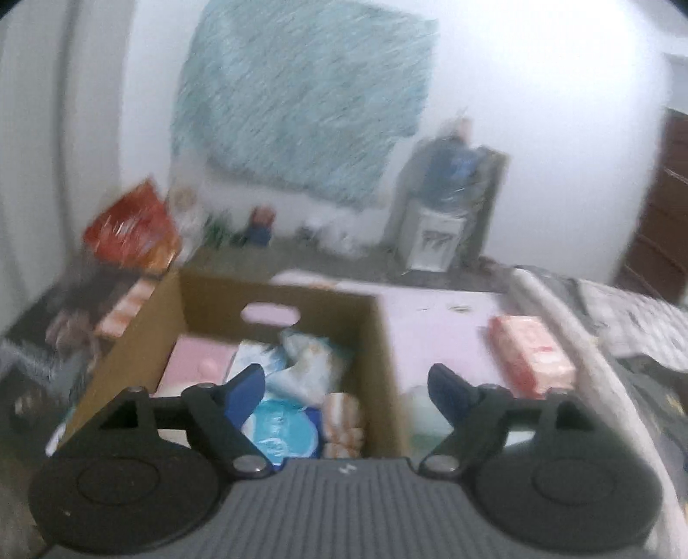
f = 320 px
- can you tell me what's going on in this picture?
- a black gripper is held over an open cardboard box of mixed packages in a cluttered room with white walls.
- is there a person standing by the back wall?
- no, nobody is standing there.
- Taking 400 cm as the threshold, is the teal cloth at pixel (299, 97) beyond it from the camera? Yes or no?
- no
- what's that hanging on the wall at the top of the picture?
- it's a light blue-green cloth.
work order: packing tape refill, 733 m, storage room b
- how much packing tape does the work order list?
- 733 m
